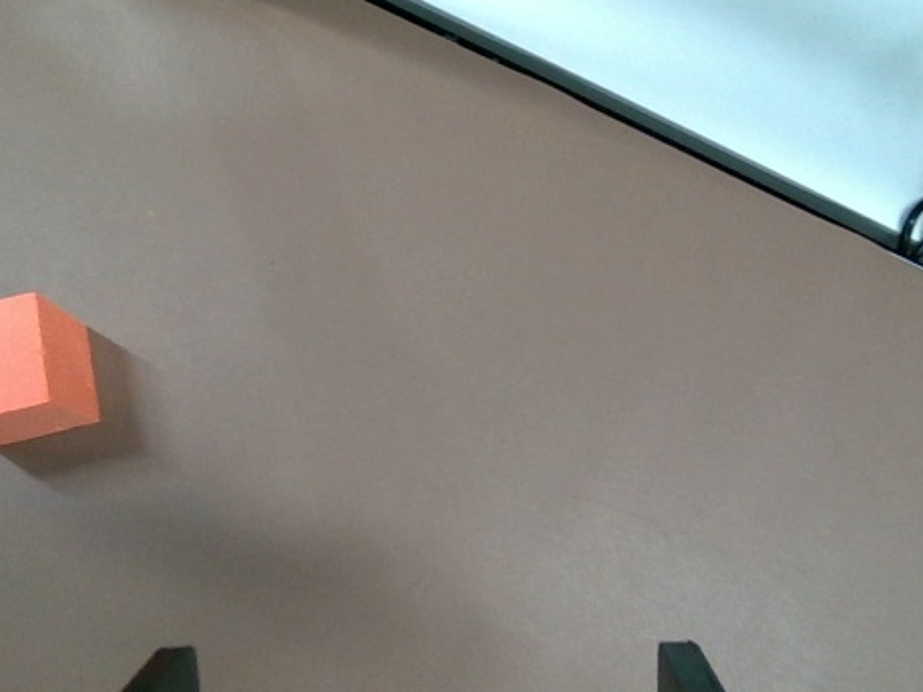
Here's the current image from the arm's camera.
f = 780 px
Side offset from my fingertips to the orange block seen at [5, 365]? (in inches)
8.8 in left, roughly.
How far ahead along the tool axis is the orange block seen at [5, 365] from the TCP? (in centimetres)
That'd be 22.8 cm.
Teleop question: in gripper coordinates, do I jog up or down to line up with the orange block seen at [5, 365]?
It's up.
